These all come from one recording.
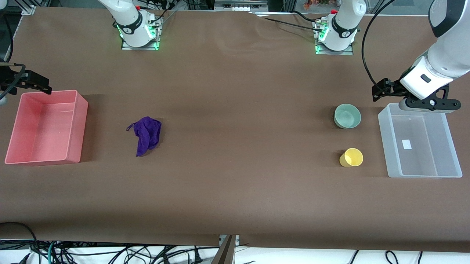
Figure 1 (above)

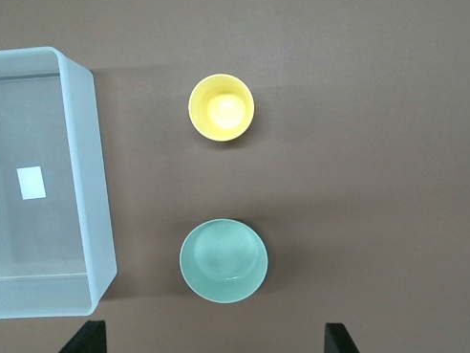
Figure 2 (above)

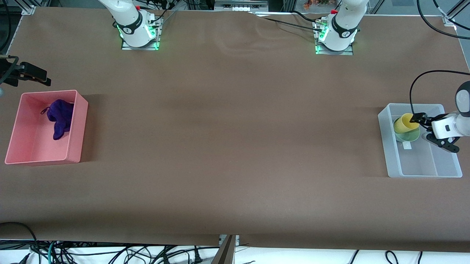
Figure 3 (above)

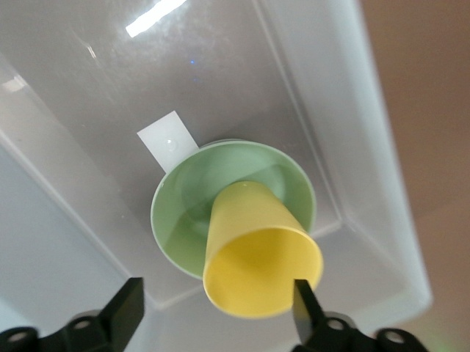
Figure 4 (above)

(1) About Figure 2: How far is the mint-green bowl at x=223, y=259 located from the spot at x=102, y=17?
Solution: 14.9 in.
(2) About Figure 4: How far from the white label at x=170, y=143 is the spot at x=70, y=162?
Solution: 3.2 in.
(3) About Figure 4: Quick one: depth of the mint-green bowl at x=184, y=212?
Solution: 9.9 in.
